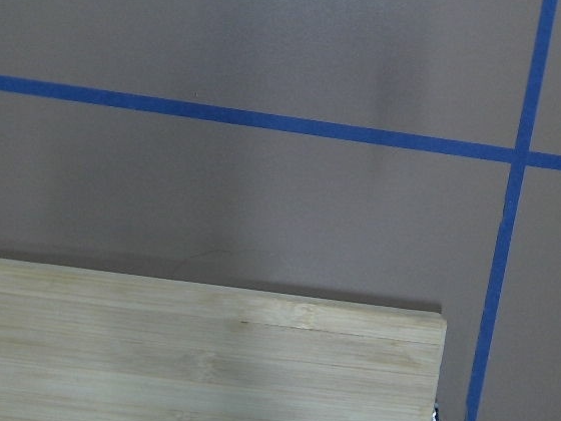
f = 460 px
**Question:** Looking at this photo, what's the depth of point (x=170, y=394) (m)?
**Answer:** 0.318 meters.

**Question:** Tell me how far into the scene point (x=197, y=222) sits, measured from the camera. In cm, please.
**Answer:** 32.4 centimeters.

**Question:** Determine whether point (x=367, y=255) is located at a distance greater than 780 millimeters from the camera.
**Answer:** No.

